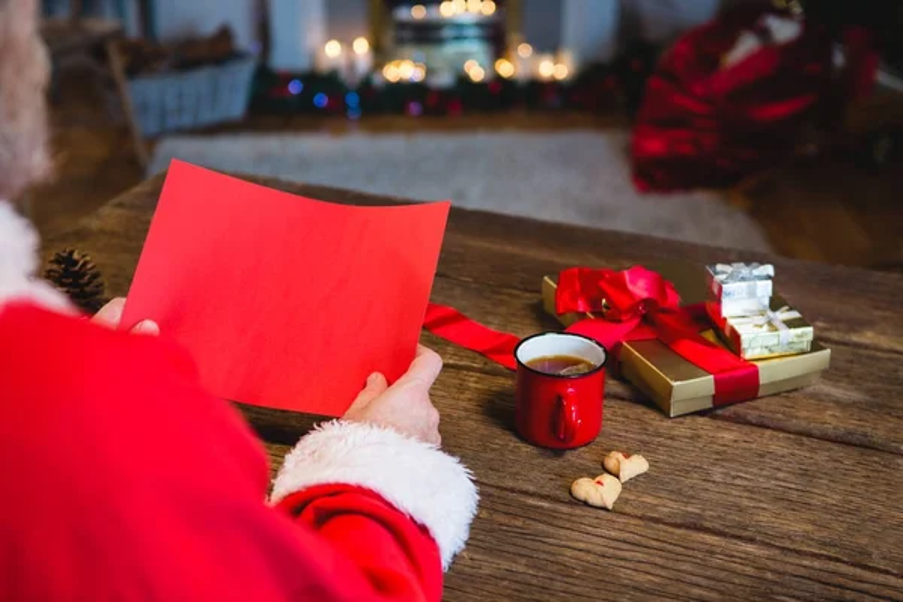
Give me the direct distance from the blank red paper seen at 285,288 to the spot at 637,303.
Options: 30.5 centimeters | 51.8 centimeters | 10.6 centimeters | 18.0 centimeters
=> 30.5 centimeters
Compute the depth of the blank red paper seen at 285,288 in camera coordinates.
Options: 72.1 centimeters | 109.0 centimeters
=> 109.0 centimeters
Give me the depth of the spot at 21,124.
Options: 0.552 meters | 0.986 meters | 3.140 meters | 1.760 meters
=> 0.986 meters
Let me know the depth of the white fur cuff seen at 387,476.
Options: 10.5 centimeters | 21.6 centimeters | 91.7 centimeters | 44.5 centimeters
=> 91.7 centimeters
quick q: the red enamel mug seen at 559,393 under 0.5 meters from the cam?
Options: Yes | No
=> No
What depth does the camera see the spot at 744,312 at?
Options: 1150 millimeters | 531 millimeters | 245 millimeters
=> 1150 millimeters
